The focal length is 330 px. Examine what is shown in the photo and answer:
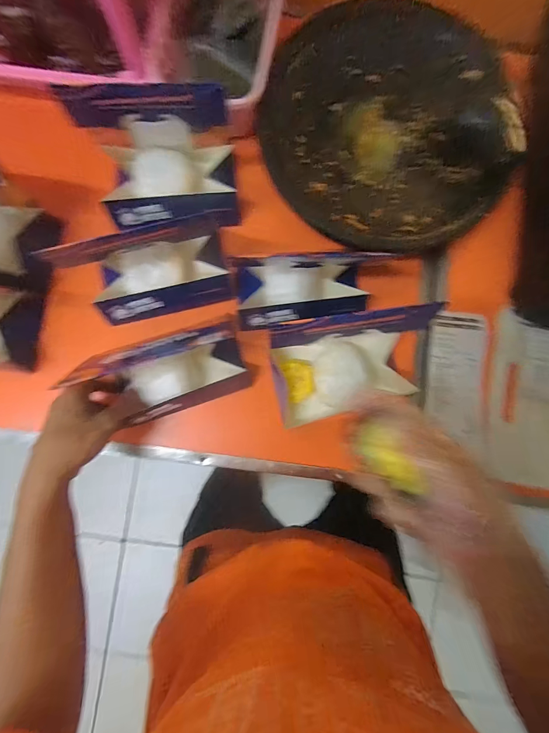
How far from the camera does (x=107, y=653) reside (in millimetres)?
1128

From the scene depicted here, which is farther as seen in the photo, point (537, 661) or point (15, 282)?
point (15, 282)

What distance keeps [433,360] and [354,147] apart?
0.320m

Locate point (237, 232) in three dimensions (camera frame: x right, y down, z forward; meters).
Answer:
(-0.052, -0.191, 0.478)

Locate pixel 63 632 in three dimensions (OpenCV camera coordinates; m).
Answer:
(-0.189, 0.239, 0.300)

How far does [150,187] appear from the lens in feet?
1.431

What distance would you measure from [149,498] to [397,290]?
3.818 feet

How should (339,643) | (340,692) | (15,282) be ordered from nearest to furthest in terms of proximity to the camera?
(340,692)
(339,643)
(15,282)

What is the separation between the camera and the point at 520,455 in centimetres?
46.0

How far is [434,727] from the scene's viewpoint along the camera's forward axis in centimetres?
22.5

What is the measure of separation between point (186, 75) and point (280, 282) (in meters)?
0.279

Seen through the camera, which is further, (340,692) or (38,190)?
(38,190)

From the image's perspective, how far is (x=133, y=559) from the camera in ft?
3.995

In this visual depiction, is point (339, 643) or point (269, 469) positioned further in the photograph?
point (269, 469)

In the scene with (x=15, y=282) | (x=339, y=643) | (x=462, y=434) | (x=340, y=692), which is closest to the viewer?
(x=340, y=692)

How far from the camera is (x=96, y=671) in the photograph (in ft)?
3.639

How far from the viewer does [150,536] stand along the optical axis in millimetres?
1244

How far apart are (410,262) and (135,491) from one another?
3.941ft

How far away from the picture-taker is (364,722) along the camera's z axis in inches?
8.51

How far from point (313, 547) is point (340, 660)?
0.455 ft

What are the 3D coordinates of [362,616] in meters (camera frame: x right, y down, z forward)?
(0.083, 0.234, 0.312)

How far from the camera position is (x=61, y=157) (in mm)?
546

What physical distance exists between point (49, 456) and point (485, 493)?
38.6cm
